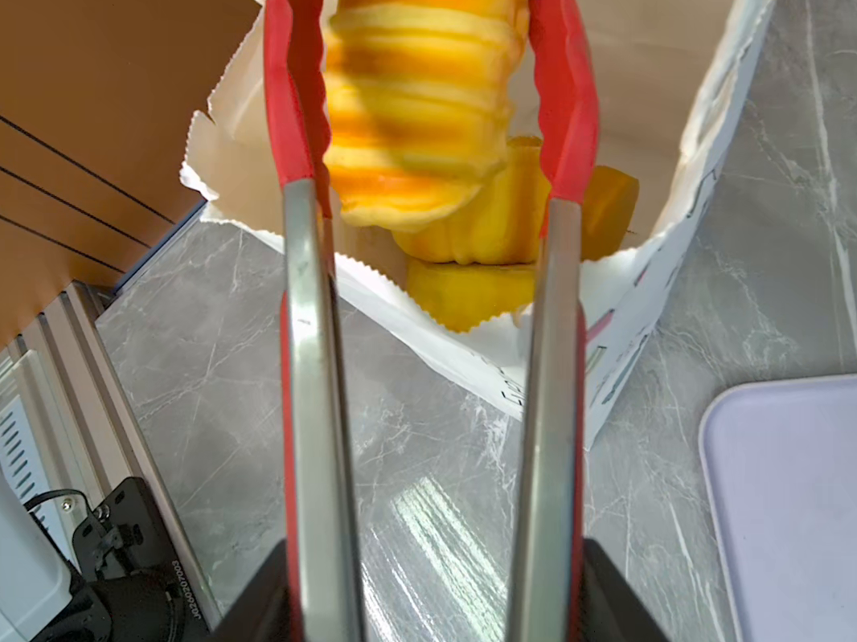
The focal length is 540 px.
### Please report the distance between the lens and the ridged loaf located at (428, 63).
Estimated at 4.9 inches.

### what correction lines the end effector up with the ridged loaf? horizontal and vertical
That's 0.1 inches left and 2.8 inches up.

